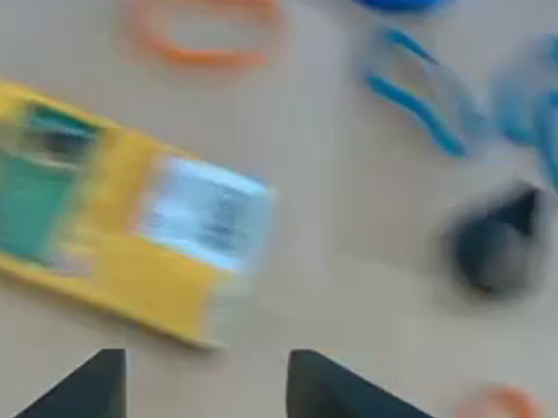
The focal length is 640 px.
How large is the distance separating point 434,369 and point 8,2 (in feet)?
0.74

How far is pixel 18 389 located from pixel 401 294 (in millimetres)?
151

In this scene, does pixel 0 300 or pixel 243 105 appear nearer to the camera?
pixel 0 300

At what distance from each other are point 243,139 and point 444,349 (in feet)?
0.38

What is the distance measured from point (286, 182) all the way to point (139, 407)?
11.2cm

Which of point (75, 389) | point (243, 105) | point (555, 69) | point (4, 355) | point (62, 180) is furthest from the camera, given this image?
point (555, 69)

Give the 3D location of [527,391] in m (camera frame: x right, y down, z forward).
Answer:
(0.094, 0.071, 0.265)

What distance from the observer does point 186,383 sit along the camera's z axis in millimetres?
212

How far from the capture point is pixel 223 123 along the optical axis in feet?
0.89

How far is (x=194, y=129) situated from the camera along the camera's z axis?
10.43 inches

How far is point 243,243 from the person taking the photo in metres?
0.23

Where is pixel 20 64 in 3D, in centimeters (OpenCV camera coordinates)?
(-10.4, -5.9, 24.8)

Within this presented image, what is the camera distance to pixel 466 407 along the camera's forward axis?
252mm

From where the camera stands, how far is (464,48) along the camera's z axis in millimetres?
352

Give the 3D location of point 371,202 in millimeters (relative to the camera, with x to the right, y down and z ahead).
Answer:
(37, -2, 282)

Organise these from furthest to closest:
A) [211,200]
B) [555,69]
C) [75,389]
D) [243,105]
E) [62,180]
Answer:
1. [555,69]
2. [243,105]
3. [211,200]
4. [62,180]
5. [75,389]

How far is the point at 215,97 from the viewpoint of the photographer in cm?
27.7

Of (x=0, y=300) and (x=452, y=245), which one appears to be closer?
(x=0, y=300)

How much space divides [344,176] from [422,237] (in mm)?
41

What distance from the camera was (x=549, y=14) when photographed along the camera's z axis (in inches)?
15.40

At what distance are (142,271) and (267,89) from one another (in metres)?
0.11

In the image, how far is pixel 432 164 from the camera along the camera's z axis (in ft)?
1.00

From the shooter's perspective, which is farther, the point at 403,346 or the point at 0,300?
the point at 403,346
